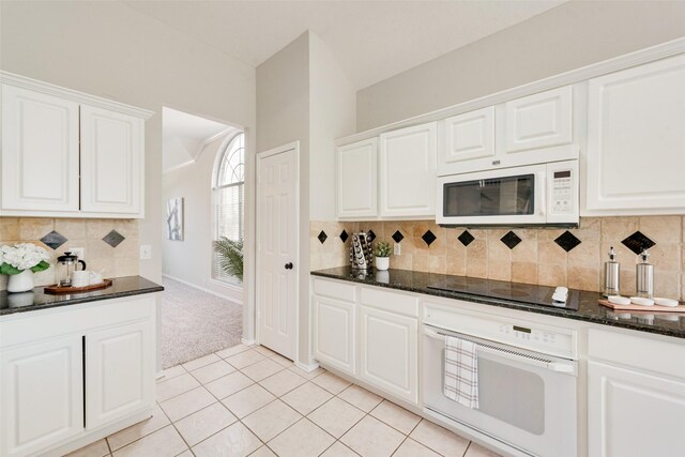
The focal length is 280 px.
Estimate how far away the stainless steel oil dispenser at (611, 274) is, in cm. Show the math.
Edge pixels: (611, 246), (611, 296)
Actual size ≈ 29.5 cm
Size in the image = 296 - 246 = 50 px
Depth = focal length · actual size / size in the image = 280 · 29.5 / 50 = 165.2 cm
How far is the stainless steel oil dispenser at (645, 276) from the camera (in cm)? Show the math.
Edge pixels: (645, 248), (645, 297)
Actual size ≈ 27.3 cm
Size in the image = 297 - 248 = 49 px
Depth = focal length · actual size / size in the image = 280 · 27.3 / 49 = 156.0 cm
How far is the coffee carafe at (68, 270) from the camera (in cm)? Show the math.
Edge pixels: (70, 251), (70, 286)
Actual size ≈ 25.2 cm
Size in the image = 286 - 251 = 35 px
Depth = focal length · actual size / size in the image = 280 · 25.2 / 35 = 201.6 cm
